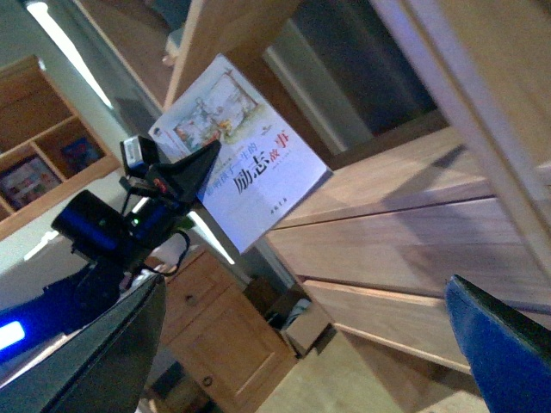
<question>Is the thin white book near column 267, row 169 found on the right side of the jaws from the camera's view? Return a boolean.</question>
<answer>false</answer>
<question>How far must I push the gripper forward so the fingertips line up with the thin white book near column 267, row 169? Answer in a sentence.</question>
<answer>The remaining forward travel before the fingers are even with the thin white book near column 267, row 169 is 243 mm.</answer>
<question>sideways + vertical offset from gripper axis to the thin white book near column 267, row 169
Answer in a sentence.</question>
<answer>It's 17 mm left and 67 mm down in the gripper's frame.</answer>
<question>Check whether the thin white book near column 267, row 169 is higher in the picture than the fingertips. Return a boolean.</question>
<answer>True.</answer>
